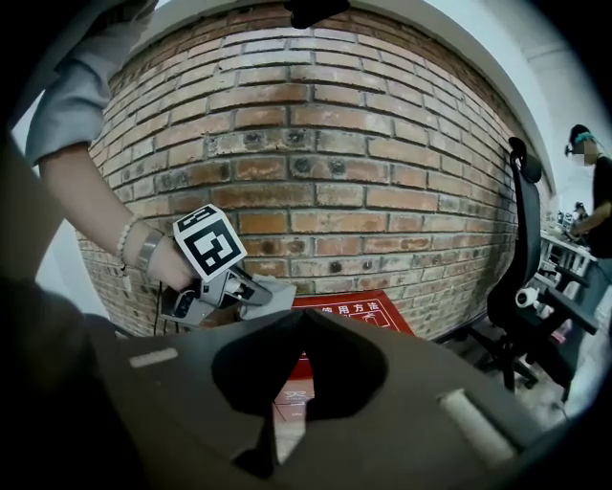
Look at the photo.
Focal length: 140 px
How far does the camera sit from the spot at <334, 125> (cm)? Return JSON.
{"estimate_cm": 26.7}

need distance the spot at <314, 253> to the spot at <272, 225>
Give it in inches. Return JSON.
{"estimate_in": 4.8}

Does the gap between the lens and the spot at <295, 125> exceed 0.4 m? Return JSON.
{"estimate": false}

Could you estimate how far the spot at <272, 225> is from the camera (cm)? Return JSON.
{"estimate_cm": 32.7}

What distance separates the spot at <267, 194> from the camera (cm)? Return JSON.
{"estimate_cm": 30.6}

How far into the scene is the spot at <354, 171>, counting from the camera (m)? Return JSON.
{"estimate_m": 0.301}

